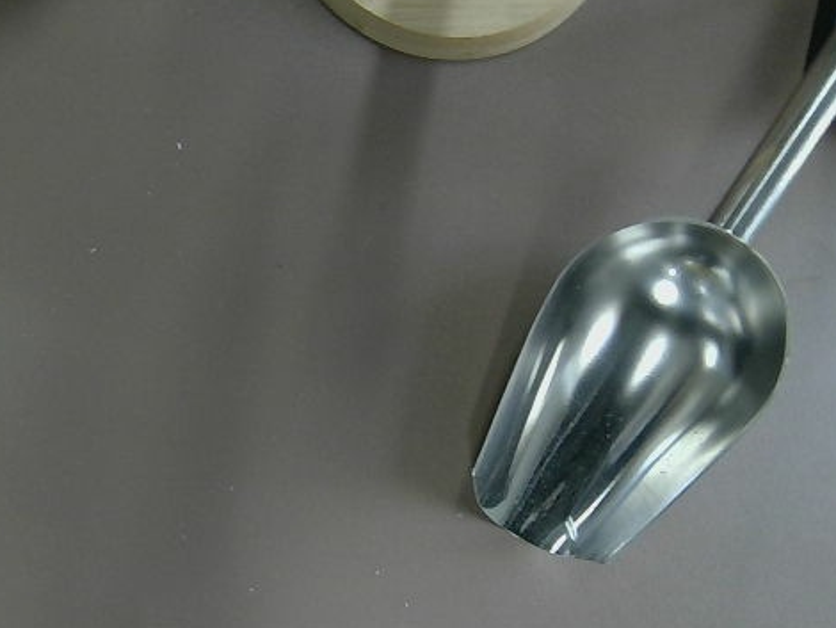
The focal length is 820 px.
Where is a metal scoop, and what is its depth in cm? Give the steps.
Pixel: (653, 353)
Opposite edges: (636, 224), (779, 368)
Size in pixels = √((779 − 636)² + (368 − 224)²) = 203 px
Physical size ≈ 8.0 cm
Depth = focal length × physical size ÷ size in pixels = 820 × 8.0 ÷ 203 = 32.3 cm
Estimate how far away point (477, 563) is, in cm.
35.8
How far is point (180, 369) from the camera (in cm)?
34.8
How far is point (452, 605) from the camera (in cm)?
35.7
